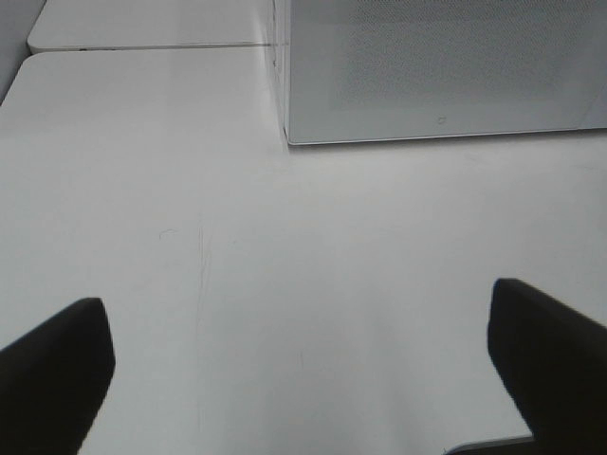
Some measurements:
Should the hand be moved left or right to match up with the microwave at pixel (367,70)?
(A) left
(B) right
Answer:
B
